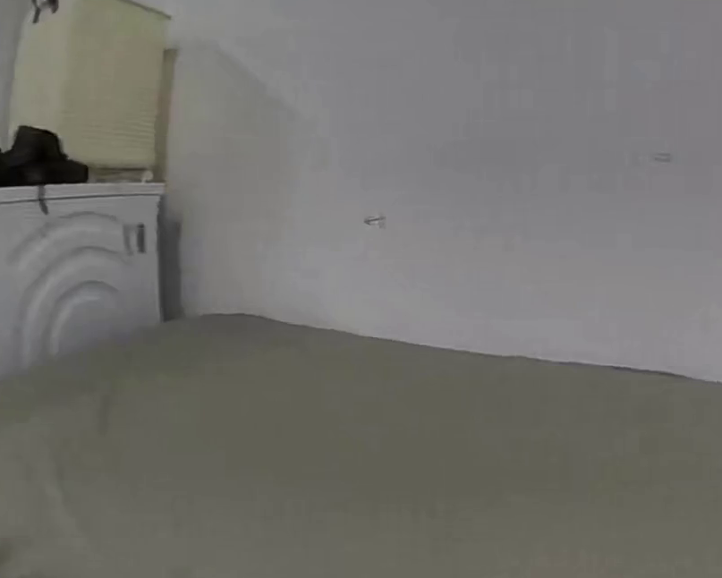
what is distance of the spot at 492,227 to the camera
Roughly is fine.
1099 mm
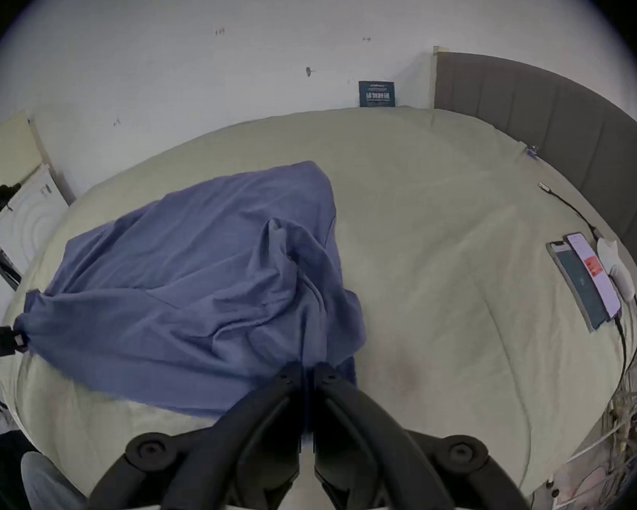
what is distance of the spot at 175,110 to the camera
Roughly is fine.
720 mm
